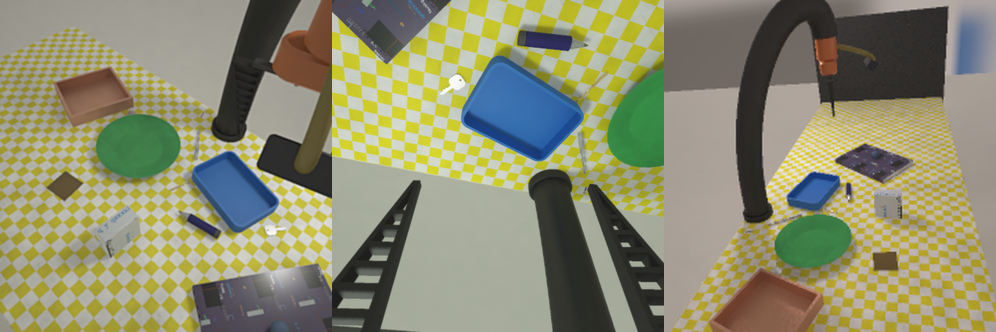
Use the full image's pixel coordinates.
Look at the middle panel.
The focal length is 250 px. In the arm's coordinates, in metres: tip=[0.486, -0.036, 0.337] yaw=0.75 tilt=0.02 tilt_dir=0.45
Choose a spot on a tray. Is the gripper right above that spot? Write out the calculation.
Tray: pixel (519, 111)
Going straight down, the gripper lands at: (495, 53)
Gap right in the picture ≈ 0.044 m
Gap up in the picture ≈ -0.090 m
Picture right, in the arm's axes = (cos(yaw), sin(yaw)) = (cos(0.75), sin(0.75)) = (0.732, 0.682)
Picture up, in the arm's axes = (-sin(yaw), cos(yaw)) = (-0.682, 0.732)
Move = gap right × picture right + gap up × picture up = 0.044 × (0.732, 0.682) + (-0.090) × (-0.682, 0.732) = (0.094, -0.036) m
New position = tip + move = (0.486, -0.036) + (0.094, -0.036) = (0.580, -0.072) m
Distance to move = √(0.094² + (-0.036)²) = 0.101 m
Lined up (within 0.02 m)? 0.101 ≥ 0.02, so no
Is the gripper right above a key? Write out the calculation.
Key: pixel (454, 83)
Going straight down, the gripper lands at: (495, 53)
Gap right in the picture ≈ -0.060 m
Gap up in the picture ≈ -0.044 m
Picture right, in the arm's axes = (cos(yaw), sin(yaw)) = (cos(0.75), sin(0.75)) = (0.732, 0.682)
Picture up, in the arm's axes = (-sin(yaw), cos(yaw)) = (-0.682, 0.732)
Move = gap right × picture right + gap up × picture up = -0.060 × (0.732, 0.682) + (-0.044) × (-0.682, 0.732) = (-0.014, -0.073) m
New position = tip + move = (0.486, -0.036) + (-0.014, -0.073) = (0.472, -0.109) m
Distance to move = √((-0.014)² + (-0.073)²) = 0.074 m
Lined up (within 0.02 m)? 0.074 ≥ 0.02, so no
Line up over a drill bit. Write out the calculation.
Drill bit: pixel (592, 86)
Going straight down, the gripper lands at: (495, 53)
Gap right in the picture ≈ 0.153 m
Gap up in the picture ≈ -0.044 m
Picture right, in the arm's axes = (cos(yaw), sin(yaw)) = (cos(0.75), sin(0.75)) = (0.732, 0.682)
Picture up, in the arm's axes = (-sin(yaw), cos(yaw)) = (-0.682, 0.732)
Move = gap right × picture right + gap up × picture up = 0.153 × (0.732, 0.682) + (-0.044) × (-0.682, 0.732) = (0.142, 0.072) m
New position = tip + move = (0.486, -0.036) + (0.142, 0.072) = (0.628, 0.036) m
Distance to move = √(0.142² + 0.072²) = 0.159 m
Already lined up (within 0.02 m)? 0.159 ≥ 0.02, so no
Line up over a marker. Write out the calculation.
Marker: pixel (547, 41)
Going straight down, the gripper lands at: (495, 53)
Gap right in the picture ≈ 0.069 m
Gap up in the picture ≈ 0.022 m
Picture right, in the arm's axes = (cos(yaw), sin(yaw)) = (cos(0.75), sin(0.75)) = (0.732, 0.682)
Picture up, in the arm's axes = (-sin(yaw), cos(yaw)) = (-0.682, 0.732)
Move = gap right × picture right + gap up × picture up = 0.069 × (0.732, 0.682) + 0.022 × (-0.682, 0.732) = (0.036, 0.063) m
New position = tip + move = (0.486, -0.036) + (0.036, 0.063) = (0.522, 0.027) m
Distance to move = √(0.036² + 0.063²) = 0.073 m
Already lined up (within 0.02 m)? 0.073 ≥ 0.02, so no
